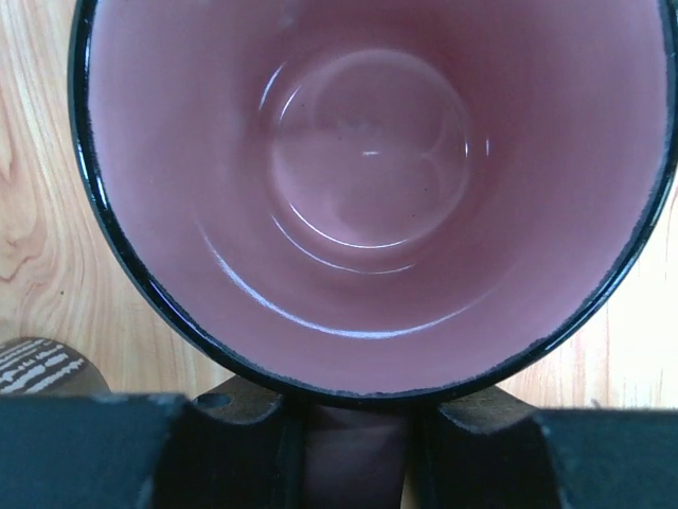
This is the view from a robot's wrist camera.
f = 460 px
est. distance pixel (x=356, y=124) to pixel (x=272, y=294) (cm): 7.7
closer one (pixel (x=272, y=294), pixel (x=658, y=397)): pixel (x=272, y=294)
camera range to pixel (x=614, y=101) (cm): 7.2
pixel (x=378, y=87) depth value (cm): 14.8
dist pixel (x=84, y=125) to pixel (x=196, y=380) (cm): 15.3
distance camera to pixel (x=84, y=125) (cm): 6.9
